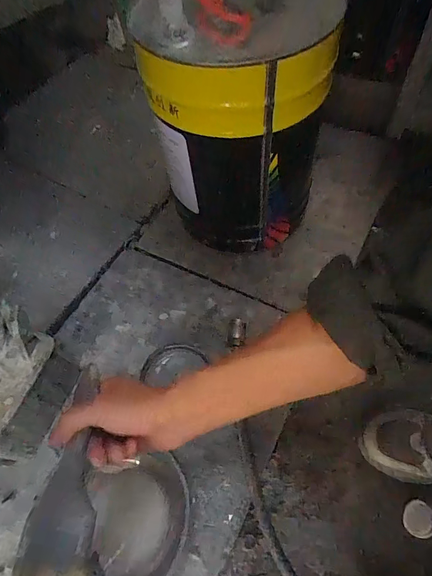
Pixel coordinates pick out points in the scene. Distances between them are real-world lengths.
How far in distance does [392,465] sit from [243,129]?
0.494 m

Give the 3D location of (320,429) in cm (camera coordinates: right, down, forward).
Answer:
(16.0, 21.8, 53.6)

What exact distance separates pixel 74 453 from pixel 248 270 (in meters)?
0.415

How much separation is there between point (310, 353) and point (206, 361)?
251mm

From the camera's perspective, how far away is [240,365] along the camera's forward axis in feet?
1.029

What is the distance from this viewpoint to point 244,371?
1.028 ft

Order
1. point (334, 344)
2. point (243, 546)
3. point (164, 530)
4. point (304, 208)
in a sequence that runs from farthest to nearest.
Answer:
point (304, 208), point (243, 546), point (164, 530), point (334, 344)

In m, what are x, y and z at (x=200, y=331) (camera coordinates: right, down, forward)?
(-0.025, 0.071, 0.578)

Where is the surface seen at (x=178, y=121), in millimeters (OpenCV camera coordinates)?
(-47, -211, 458)

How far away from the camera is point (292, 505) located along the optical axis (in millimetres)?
501

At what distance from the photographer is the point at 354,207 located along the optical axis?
2.300 feet

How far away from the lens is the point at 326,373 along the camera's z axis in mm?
312

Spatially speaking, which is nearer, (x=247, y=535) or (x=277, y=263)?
(x=247, y=535)

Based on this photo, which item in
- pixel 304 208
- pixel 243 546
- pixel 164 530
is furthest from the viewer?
pixel 304 208

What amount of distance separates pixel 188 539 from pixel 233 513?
6.1cm

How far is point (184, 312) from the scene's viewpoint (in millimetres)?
602

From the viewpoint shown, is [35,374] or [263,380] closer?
[263,380]

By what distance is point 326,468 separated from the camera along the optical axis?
51.8cm

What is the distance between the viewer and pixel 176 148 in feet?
1.680

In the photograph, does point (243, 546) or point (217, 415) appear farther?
point (243, 546)

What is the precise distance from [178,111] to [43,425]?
44.3cm

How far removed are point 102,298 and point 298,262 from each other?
1.162 ft

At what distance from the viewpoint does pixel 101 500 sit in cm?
42.3
